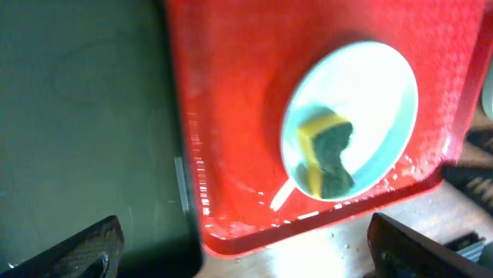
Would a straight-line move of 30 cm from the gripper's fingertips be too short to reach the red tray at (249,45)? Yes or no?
no
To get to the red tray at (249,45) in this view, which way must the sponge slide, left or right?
left
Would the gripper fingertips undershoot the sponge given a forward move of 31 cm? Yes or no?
no
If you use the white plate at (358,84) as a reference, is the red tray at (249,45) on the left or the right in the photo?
left
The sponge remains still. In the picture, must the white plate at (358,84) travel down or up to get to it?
down
